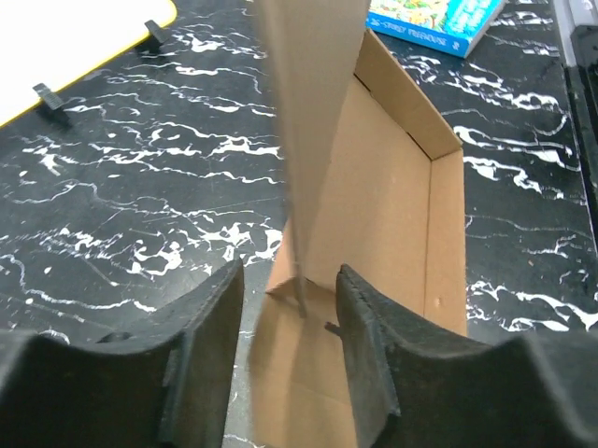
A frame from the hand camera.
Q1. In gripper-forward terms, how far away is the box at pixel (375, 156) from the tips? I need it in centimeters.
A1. The forward offset of the box at pixel (375, 156) from the gripper's fingertips along the tool axis is 10.9 cm.

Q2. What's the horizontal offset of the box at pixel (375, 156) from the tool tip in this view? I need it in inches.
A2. The TCP must translate sideways to align with the box at pixel (375, 156), by 2.2 in to the right.

